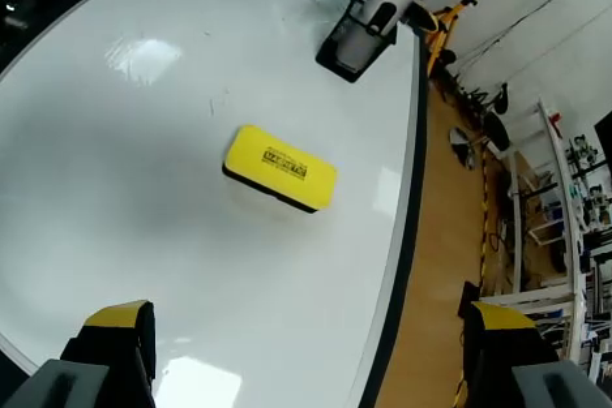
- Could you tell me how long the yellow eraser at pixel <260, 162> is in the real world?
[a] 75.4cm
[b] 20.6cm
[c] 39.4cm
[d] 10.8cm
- d
